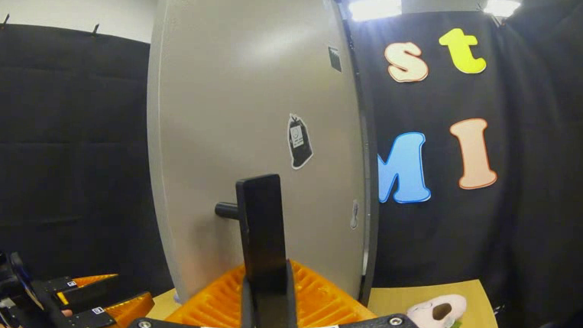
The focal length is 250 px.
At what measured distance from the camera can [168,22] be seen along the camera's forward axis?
10.7 centimetres

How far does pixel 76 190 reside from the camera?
70.2cm

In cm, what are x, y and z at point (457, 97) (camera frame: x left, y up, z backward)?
(-64.1, 27.2, -73.3)

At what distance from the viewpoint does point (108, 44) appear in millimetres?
803

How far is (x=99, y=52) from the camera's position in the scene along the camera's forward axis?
77.1 centimetres

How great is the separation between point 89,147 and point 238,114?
40.31 inches

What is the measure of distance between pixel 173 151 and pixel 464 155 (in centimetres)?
91.2

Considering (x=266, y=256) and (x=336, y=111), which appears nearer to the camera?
(x=266, y=256)

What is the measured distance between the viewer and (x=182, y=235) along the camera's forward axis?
0.115 meters

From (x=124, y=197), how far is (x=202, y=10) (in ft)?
3.509

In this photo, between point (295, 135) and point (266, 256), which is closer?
point (266, 256)

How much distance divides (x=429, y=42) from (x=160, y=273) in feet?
5.740

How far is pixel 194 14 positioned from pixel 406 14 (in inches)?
45.14

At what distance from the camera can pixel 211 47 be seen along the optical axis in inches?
5.34

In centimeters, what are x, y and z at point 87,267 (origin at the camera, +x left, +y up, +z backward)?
(87.4, -54.2, -68.4)

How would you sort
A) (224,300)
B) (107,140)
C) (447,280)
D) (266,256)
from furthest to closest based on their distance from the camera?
1. (107,140)
2. (447,280)
3. (266,256)
4. (224,300)

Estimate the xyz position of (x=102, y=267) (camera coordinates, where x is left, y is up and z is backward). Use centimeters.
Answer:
(83.2, -55.6, -74.5)

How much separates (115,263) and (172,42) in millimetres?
1178

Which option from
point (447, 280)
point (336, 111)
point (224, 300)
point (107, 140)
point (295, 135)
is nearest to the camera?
point (224, 300)

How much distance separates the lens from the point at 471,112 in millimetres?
704

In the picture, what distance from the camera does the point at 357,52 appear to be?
37.3 centimetres

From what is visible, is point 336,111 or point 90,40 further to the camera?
point 90,40

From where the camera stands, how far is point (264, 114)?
17.9 centimetres
